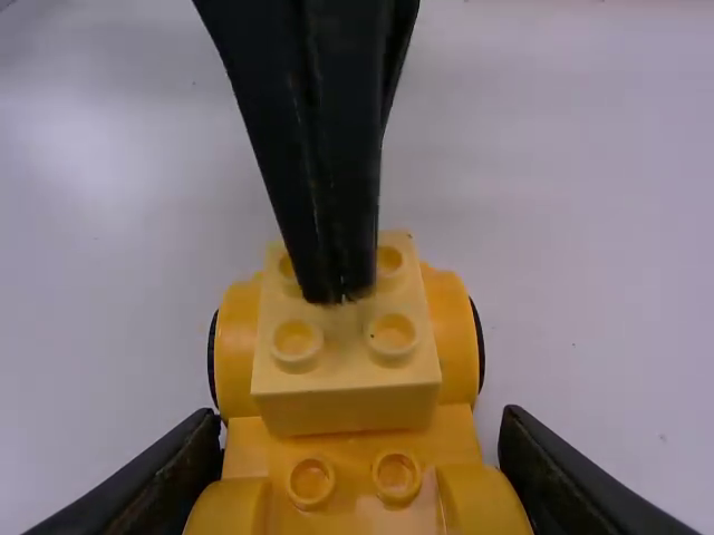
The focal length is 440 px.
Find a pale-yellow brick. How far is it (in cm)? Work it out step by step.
Location: (351, 410)
Opposite edges: (257, 338), (432, 328)
Apparent size = √((432 − 257)² + (338 − 328)²) = 175 px
True size ≈ 3.2 cm
Distance = focal length × true size ÷ apparent size = 440 × 3.2 ÷ 175 = 8.0 cm
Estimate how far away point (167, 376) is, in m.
0.120
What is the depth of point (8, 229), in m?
0.157
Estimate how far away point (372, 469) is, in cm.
7.9
